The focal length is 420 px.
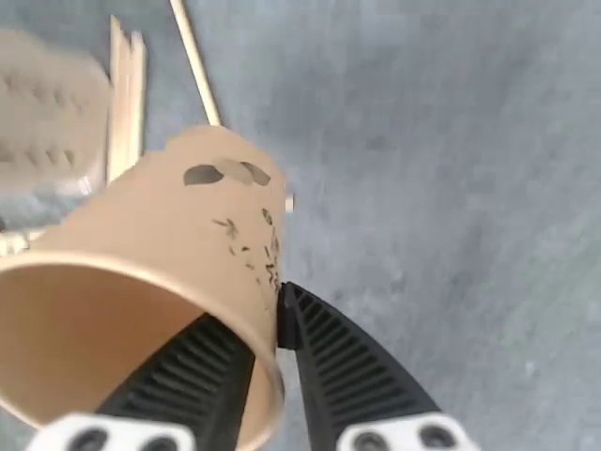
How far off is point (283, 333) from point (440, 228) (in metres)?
0.162

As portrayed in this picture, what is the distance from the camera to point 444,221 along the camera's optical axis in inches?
10.05

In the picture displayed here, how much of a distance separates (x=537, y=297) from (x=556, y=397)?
6.9cm

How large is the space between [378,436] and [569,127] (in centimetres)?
24.2

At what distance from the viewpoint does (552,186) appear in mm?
253

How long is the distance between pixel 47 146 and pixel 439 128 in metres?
0.204

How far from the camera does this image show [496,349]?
0.267m

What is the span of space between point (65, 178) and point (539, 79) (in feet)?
0.874

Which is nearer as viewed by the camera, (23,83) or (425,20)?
(23,83)

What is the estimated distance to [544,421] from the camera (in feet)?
0.897

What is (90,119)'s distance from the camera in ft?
0.748

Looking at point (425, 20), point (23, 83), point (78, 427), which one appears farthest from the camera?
point (425, 20)

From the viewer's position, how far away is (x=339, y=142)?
0.811 ft

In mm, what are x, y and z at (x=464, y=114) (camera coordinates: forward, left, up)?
(246, -89, 65)

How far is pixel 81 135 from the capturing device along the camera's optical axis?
223mm

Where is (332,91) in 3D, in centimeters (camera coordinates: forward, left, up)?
(24.3, -1.3, 7.7)

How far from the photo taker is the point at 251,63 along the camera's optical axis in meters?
0.240

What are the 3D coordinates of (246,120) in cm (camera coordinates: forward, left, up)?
(24.5, 3.7, 6.1)

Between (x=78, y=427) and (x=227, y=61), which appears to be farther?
(x=227, y=61)

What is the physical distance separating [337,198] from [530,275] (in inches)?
5.03

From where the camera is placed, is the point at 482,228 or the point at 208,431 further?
the point at 482,228

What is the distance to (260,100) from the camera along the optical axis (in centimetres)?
24.3

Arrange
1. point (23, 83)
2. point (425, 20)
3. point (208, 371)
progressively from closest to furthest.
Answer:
point (208, 371) < point (23, 83) < point (425, 20)
